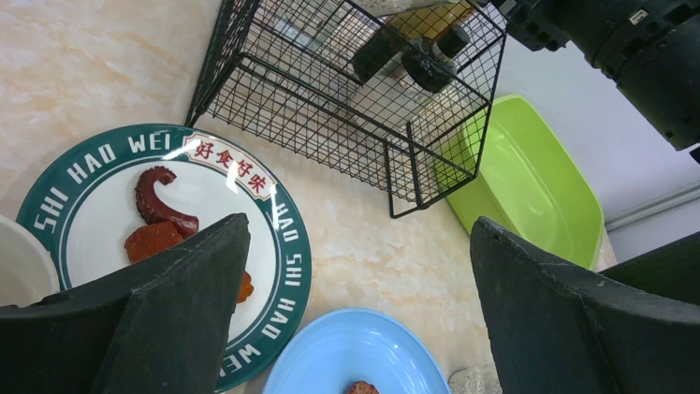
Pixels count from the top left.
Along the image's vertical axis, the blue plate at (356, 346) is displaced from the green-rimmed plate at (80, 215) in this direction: down.
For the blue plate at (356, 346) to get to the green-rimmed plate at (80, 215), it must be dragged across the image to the left.
